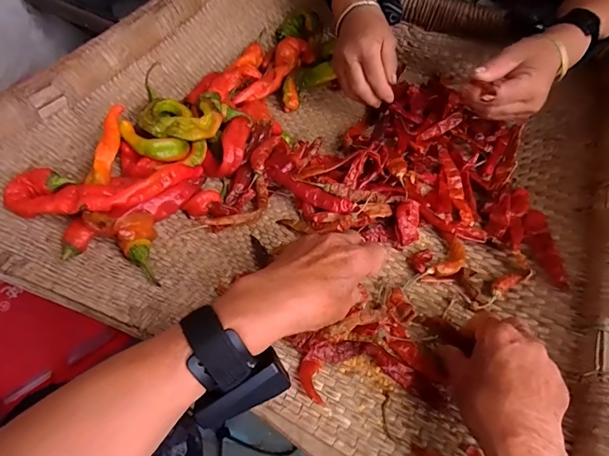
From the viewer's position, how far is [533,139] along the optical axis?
1.732ft

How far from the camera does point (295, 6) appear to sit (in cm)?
63.8

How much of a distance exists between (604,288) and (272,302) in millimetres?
294

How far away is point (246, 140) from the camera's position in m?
0.47

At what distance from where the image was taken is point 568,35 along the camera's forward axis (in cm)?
42.5

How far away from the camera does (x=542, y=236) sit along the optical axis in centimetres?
42.9

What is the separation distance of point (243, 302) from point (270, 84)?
0.36 meters

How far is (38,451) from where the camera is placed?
0.686 ft

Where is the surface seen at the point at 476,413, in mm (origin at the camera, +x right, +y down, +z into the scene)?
(116, 125, 271)

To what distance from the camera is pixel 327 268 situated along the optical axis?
30.3cm

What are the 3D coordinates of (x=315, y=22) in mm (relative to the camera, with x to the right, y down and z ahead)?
(17, -324, 632)

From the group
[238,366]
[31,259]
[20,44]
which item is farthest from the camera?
[20,44]

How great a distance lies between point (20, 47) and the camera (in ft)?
2.62

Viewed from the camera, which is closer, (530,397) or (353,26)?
(530,397)

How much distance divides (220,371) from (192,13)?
471 millimetres

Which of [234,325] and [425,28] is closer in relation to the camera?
[234,325]

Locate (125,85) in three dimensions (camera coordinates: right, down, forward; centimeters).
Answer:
(-21.0, -16.8, 47.3)

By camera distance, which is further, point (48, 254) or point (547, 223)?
point (547, 223)

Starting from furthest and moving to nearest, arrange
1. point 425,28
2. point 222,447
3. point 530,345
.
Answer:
point 222,447
point 425,28
point 530,345

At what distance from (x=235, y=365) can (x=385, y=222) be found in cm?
25.2

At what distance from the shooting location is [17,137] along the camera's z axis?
39.2 cm

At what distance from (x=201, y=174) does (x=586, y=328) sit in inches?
15.56

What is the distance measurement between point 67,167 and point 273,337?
30.9cm
